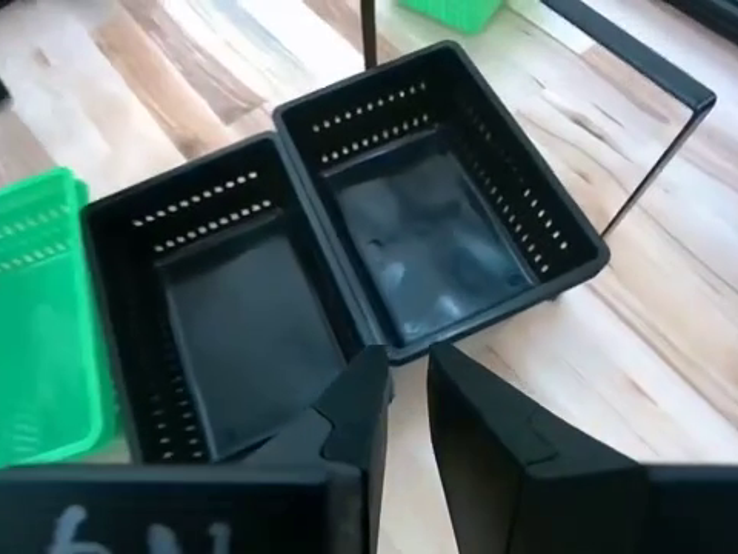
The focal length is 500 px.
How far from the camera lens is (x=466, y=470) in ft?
0.258

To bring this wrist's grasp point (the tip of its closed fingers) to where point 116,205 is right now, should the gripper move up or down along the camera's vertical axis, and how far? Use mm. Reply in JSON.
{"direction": "up", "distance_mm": 62}

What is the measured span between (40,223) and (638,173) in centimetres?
44.3

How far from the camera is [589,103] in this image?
0.426 m

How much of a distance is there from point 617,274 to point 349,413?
33.9 centimetres

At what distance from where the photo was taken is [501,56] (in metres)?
0.457

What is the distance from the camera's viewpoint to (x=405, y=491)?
0.970 ft

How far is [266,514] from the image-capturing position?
0.034m

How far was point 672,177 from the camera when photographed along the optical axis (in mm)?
388

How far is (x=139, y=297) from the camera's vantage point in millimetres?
305

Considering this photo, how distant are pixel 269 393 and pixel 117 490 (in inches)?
10.77

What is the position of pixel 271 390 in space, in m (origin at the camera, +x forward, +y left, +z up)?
(0.299, 0.059, -0.068)

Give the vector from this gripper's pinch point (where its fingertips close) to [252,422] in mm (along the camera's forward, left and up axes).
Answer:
(184, 76, -67)

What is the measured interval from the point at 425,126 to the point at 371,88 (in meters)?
0.057

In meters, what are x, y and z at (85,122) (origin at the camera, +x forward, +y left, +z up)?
(0.439, 0.254, 0.138)

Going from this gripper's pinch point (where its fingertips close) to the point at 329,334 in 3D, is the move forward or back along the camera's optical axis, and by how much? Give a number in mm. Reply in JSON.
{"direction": "forward", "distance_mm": 204}

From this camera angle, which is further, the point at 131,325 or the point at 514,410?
the point at 131,325

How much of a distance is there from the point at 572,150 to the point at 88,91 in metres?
0.432

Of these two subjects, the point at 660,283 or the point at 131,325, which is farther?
the point at 660,283

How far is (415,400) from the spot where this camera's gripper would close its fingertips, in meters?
0.208

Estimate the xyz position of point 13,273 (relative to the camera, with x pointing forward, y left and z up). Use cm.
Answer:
(36.1, 26.4, 0.3)

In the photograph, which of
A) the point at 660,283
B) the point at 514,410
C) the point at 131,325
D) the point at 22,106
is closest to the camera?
the point at 514,410

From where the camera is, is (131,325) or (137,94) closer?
(131,325)

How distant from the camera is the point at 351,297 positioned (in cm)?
26.0

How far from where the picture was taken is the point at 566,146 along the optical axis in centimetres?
41.0

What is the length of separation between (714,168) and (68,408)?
49.3 centimetres

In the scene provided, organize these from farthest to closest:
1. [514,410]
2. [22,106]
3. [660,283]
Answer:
[22,106], [660,283], [514,410]
